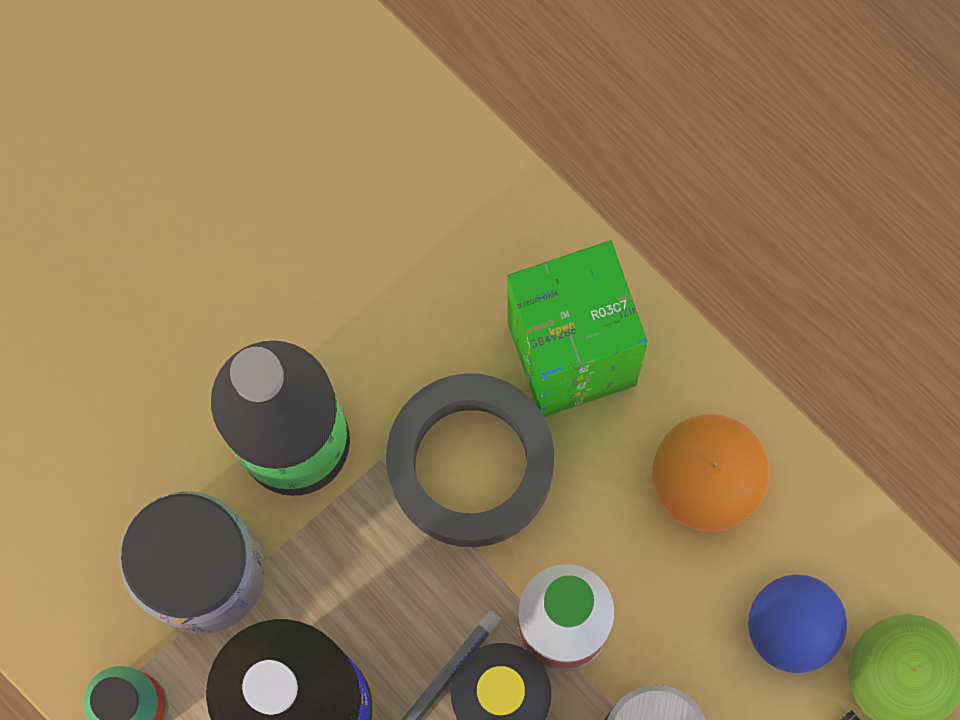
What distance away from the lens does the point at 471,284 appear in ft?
6.592

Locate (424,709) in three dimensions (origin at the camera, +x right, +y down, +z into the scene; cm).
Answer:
(-3.7, 23.4, 195.4)

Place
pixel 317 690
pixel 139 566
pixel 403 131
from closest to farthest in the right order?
pixel 317 690 → pixel 139 566 → pixel 403 131

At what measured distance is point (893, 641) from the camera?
6.238 feet

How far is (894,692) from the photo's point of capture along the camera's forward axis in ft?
6.215

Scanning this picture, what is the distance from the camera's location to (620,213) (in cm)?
268.4

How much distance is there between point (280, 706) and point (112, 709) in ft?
0.805

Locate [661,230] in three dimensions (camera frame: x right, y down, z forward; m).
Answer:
(0.167, -0.119, 2.681)

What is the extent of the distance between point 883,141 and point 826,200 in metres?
0.077

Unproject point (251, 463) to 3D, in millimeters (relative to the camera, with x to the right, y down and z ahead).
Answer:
(-144, 65, 1839)

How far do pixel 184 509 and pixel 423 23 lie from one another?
951 mm

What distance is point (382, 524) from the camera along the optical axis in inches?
78.07

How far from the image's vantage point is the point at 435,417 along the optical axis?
1.969 meters

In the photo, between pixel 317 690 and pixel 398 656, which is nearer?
pixel 317 690

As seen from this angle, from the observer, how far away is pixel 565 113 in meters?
2.699

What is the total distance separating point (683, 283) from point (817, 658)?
805 millimetres

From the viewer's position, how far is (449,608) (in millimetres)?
1973

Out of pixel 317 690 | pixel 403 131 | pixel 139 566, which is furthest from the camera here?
pixel 403 131

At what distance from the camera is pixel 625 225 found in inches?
105.58

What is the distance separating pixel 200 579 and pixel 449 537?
0.175 m

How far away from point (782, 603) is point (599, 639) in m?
0.152

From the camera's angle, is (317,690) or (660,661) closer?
(317,690)
